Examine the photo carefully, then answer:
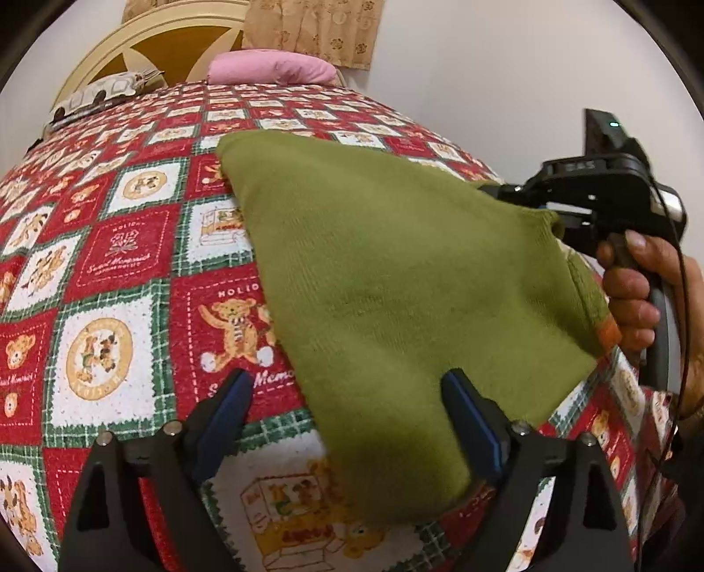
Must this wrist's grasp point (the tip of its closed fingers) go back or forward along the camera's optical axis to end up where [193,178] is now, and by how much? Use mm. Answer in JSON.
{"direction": "forward", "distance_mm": 87}

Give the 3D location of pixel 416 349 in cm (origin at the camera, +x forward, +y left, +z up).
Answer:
(11.0, -3.1, -2.1)

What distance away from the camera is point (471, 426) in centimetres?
7.6

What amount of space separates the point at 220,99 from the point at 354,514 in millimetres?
807

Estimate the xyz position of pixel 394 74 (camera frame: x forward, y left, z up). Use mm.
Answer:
(1300, -336, 1498)

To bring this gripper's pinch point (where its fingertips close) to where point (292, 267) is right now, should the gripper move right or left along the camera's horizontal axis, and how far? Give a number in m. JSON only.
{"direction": "left", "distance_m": 0.023}

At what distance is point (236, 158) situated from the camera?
172 mm

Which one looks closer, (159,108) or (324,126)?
(324,126)

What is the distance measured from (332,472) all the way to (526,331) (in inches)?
5.02

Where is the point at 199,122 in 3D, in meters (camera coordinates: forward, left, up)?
(0.345, 0.251, 0.309)

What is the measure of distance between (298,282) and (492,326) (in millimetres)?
100

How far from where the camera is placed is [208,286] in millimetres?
142

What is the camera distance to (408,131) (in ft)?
1.572

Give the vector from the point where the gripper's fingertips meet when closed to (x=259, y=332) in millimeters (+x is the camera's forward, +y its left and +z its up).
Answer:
(1, 42, 18)

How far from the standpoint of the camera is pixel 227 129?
32.6cm

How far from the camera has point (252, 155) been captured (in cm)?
16.3

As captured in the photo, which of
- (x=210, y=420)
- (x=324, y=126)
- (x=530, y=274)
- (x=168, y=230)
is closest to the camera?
(x=210, y=420)

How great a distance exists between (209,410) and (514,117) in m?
1.623

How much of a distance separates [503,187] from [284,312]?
191mm

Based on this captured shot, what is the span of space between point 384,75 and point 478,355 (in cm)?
191.5

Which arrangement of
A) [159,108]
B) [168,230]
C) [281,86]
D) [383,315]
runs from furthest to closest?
[281,86], [159,108], [168,230], [383,315]

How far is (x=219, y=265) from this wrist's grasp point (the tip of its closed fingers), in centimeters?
9.8

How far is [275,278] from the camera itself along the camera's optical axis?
124 millimetres

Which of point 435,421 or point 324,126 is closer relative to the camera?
point 435,421

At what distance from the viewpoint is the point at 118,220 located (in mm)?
163

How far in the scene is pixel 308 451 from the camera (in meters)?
0.099

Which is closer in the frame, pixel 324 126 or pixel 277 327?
pixel 277 327
